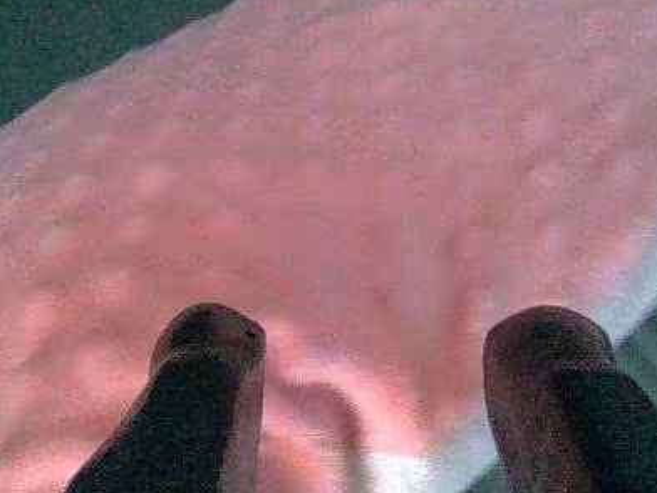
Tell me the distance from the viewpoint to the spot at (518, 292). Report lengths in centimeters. 15.0 cm
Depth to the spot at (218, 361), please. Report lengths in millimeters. 81 mm
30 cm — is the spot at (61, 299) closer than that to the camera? Yes
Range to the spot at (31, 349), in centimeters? 14.1 cm
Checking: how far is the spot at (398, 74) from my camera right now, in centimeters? 19.5 cm
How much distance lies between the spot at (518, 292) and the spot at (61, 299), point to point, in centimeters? 10.0 cm
